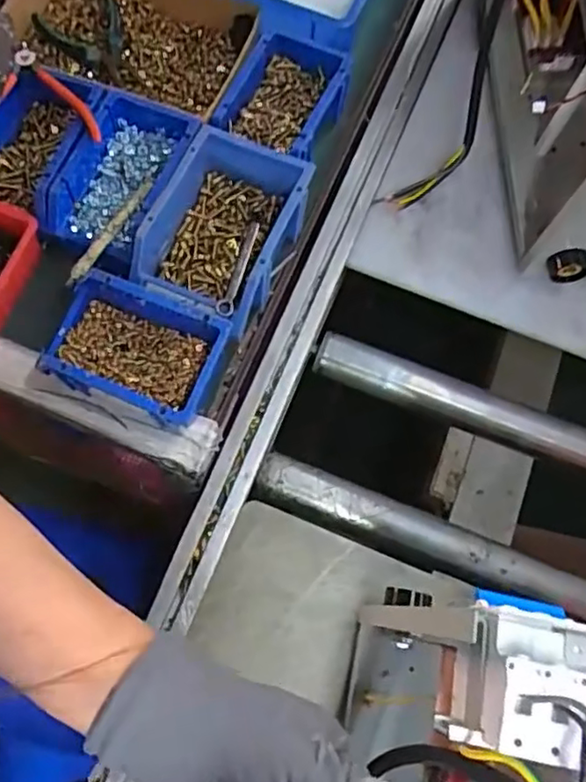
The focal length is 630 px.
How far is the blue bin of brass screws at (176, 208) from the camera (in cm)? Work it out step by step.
Edges: (265, 150), (184, 298)
Real span: about 16.6 cm
Apparent span = sqrt((265 - 184)^2 + (298 - 150)^2) = 169 px
Distance from the camera = focal length * real span / apparent span = 630 * 16.6 / 169 = 61.9 cm
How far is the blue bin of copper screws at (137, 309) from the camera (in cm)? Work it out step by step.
Edges: (63, 318), (218, 382)
Real span: about 15.7 cm
Apparent span = sqrt((218 - 63)^2 + (382 - 318)^2) = 168 px
Distance from the camera = focal length * real span / apparent span = 630 * 15.7 / 168 = 58.9 cm
